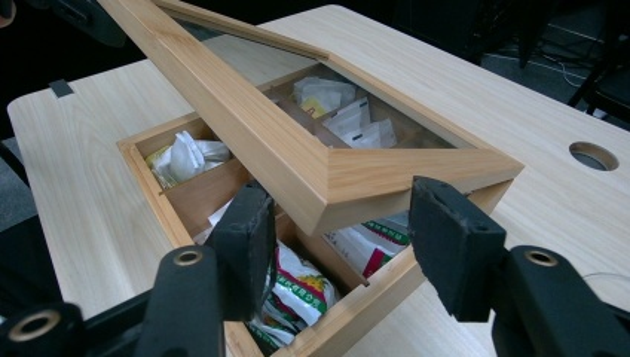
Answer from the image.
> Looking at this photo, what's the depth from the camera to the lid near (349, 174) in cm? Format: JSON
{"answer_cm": 9.4}
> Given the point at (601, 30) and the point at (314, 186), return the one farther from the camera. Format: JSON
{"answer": "point at (601, 30)"}
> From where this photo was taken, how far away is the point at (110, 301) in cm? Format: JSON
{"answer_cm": 25.3}
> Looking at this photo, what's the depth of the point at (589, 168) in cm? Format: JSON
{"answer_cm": 36.1}
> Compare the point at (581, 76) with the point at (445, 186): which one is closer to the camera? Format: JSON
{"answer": "point at (445, 186)"}
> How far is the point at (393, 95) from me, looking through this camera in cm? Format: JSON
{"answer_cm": 30.5}
